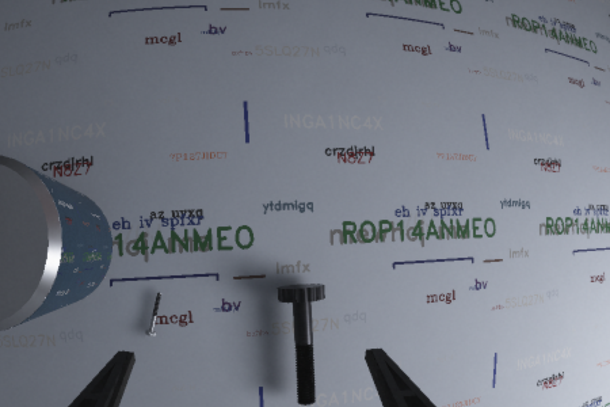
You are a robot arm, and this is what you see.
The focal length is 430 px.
Estimate the gripper-frame move that brings the fingertips to the can. Use cm. Use a full sentence. -> The TCP reaches the can after a tool-frame translation of 9.5 centimetres to the left, 4.2 centimetres up and 0.9 centimetres forward.
Is the bolt at (x=153, y=318) less than 20 centimetres from the gripper's fingertips? (yes/no) -> yes
What move in the plane normal to the approach direction makes the tool tip face point (x=339, y=228) head-on? Use cm. Use a full sentence. -> Centering the claw on point (x=339, y=228) means moving it 6.0 centimetres to the right and 0.7 centimetres up.
Left/right offset of the bolt at (x=302, y=334) with respect to the end effector? Use cm. Use a full sentence. -> The lateral offset of the bolt at (x=302, y=334) from the gripper fingertips is 3.3 centimetres to the right.
Along the approach direction, how far must the gripper still advance to reach point (x=339, y=228)? Use cm. Use a full sentence. -> The gripper's remaining advance to be level with point (x=339, y=228) is 13.2 centimetres.
Is the gripper pointing at point (x=293, y=277) tightly enough, meaning within 2 centimetres? (yes/no) -> no
Along the approach vector, what's the offset from the TCP to the bolt at (x=302, y=334)? Use cm. Use a full sentence. -> Along where the gripper points, the separation between its tips and the bolt at (x=302, y=334) is 8.6 centimetres.
